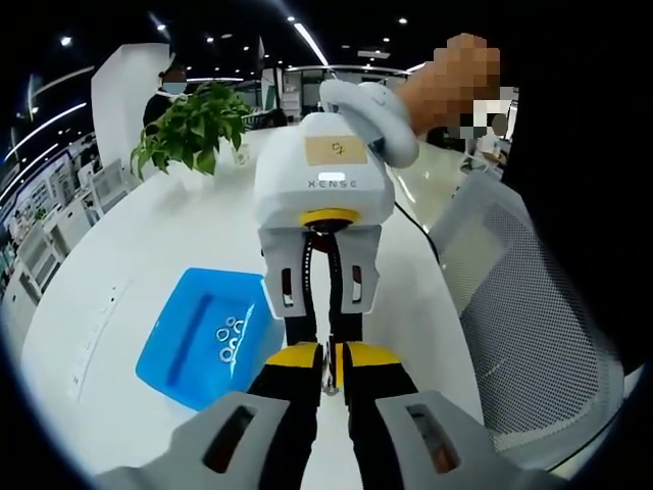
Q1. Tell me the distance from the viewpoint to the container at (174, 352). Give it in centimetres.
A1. 19.2 centimeters

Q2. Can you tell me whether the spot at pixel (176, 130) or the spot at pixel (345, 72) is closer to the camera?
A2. the spot at pixel (176, 130)

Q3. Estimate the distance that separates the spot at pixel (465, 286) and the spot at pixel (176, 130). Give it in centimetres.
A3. 73.0 centimeters

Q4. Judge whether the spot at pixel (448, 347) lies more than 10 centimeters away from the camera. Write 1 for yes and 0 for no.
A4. 1

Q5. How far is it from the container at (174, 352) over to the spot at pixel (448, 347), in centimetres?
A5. 33.9 centimeters

